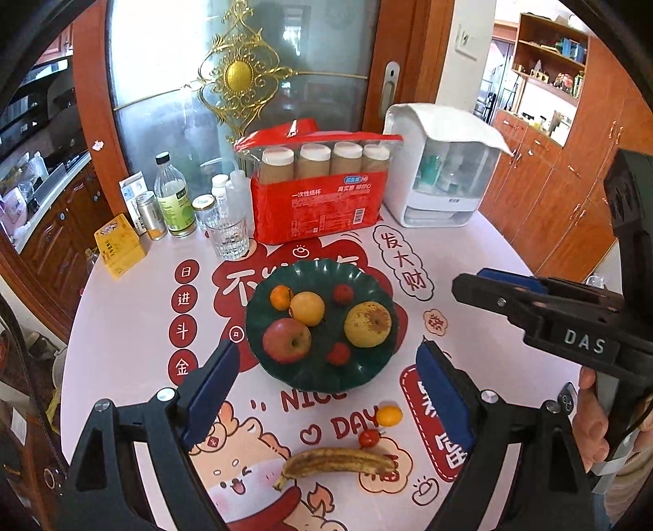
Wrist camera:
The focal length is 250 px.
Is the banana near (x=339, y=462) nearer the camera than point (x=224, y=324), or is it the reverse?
The banana near (x=339, y=462).
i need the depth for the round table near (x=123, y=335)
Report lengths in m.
Roughly 0.343 m.
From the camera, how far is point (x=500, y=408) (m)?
Roughly 0.063 m.
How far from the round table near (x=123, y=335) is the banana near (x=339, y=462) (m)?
Roughly 0.419 m.
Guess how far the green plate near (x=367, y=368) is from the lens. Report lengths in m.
Roughly 0.346 m.
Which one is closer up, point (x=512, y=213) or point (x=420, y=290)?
Point (x=420, y=290).
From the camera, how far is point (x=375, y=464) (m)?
Roughly 0.245 m.
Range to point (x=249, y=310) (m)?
Roughly 0.383 m.
